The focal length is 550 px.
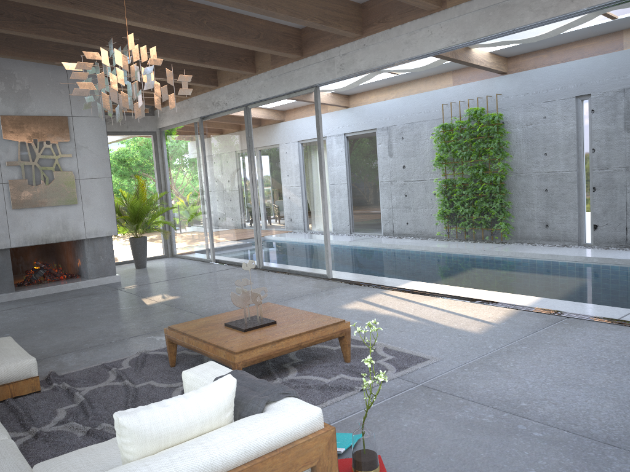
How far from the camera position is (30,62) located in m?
8.04

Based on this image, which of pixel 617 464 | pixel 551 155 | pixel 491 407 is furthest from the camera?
pixel 551 155

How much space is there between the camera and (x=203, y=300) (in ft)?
23.2

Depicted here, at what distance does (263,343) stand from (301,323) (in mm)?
531

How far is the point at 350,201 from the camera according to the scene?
44.3 ft

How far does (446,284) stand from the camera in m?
7.26

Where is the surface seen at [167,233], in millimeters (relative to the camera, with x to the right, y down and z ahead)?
(-2776, -52, 10280)

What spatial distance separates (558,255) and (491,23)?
4.46m

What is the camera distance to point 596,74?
28.4ft

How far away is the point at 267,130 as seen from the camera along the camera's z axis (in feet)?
28.4

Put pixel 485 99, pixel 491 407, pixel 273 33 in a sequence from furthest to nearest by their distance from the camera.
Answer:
pixel 485 99, pixel 273 33, pixel 491 407

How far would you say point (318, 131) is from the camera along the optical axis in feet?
25.2

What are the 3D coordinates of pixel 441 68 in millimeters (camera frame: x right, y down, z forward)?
(2463, -3267, 10631)

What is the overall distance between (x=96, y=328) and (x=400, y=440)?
414 centimetres

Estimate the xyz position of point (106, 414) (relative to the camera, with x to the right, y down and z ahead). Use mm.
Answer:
(-1382, 1183, 3611)

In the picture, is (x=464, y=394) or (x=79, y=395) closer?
(x=464, y=394)

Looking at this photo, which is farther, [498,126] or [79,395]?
[498,126]

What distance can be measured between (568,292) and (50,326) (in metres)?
5.99

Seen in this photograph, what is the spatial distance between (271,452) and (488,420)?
1.59 meters

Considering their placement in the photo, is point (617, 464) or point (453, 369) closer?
point (617, 464)

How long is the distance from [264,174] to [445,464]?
6680mm

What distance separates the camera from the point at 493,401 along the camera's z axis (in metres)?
3.41

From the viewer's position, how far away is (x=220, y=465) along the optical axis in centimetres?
197
